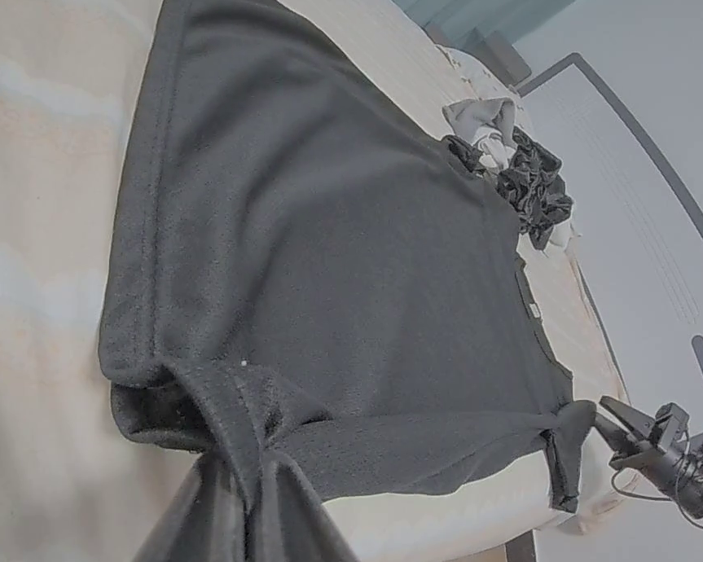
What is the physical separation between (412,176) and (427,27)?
1.790m

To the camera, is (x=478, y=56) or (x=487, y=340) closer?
(x=487, y=340)

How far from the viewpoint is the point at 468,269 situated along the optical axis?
386 millimetres

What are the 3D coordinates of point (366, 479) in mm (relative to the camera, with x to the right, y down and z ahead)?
(9, 79, 165)

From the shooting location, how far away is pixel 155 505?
106 mm

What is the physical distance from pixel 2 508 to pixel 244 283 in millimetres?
107

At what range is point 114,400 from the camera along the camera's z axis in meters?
0.101

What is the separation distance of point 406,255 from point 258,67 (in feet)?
0.499

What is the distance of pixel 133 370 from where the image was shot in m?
0.101

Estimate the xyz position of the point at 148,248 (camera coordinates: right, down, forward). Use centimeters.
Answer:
(-6.3, -1.0, 12.3)

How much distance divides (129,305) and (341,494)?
0.108 metres

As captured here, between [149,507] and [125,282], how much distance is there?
0.222 ft

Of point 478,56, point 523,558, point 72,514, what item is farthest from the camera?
point 478,56

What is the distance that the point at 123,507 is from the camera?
0.322 ft

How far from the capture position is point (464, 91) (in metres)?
1.267

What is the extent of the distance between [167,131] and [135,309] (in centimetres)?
8.0

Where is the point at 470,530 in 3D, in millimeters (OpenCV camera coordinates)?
(81, 157, 254)

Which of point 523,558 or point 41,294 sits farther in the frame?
point 523,558

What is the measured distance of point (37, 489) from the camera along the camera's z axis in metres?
0.080

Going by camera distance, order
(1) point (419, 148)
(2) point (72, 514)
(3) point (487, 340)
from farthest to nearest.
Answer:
(1) point (419, 148)
(3) point (487, 340)
(2) point (72, 514)

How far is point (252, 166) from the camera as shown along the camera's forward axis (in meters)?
0.184

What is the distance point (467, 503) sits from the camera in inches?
9.80

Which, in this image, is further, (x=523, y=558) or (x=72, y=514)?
(x=523, y=558)
